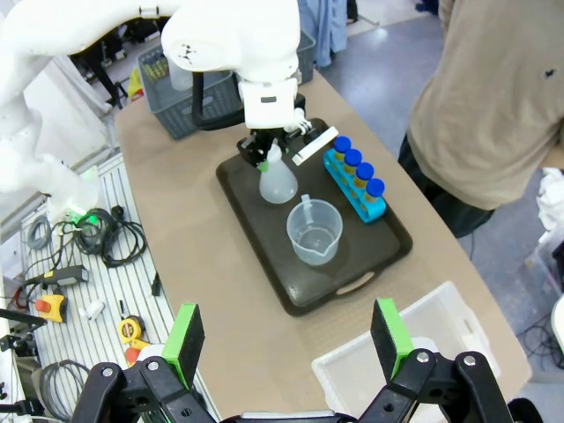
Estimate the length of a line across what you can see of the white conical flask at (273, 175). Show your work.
Actual span: about 6.6 cm
Opposite edges: (259, 183), (287, 168)
Span in pixels = sqrt((287 - 259)^2 + (183 - 168)^2) = 32 px
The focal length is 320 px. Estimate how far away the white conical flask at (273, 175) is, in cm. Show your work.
Distance = focal length * actual span / span in pixels = 320 * 6.6 / 32 = 66.0 cm
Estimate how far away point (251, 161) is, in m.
0.53
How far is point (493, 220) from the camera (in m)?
1.50
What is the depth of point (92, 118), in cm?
184.7
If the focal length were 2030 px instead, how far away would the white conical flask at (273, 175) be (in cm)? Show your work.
Distance = focal length * actual span / span in pixels = 2030 * 6.6 / 32 = 418.7 cm
